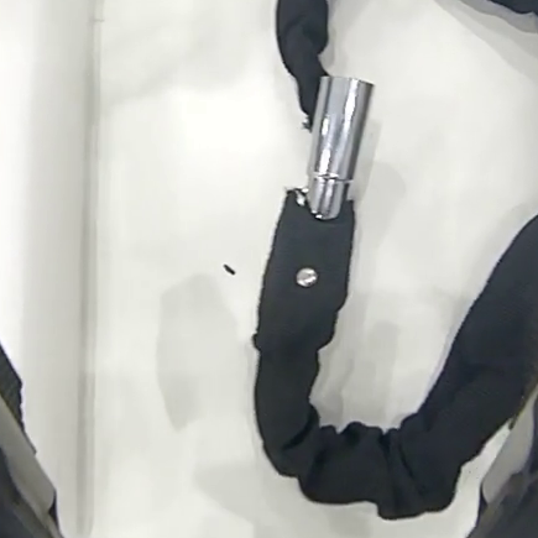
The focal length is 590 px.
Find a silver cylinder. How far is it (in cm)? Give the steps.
Pixel: (334, 139)
Opposite edges: (321, 219), (347, 77)
Apparent span = sqrt((347 - 321)^2 + (219 - 77)^2) = 144 px
Actual span ≈ 4.8 cm
Distance = focal length * actual span / apparent span = 590 * 4.8 / 144 = 19.7 cm
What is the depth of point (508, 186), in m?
0.22
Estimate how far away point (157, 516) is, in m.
0.20
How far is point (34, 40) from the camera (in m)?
0.23
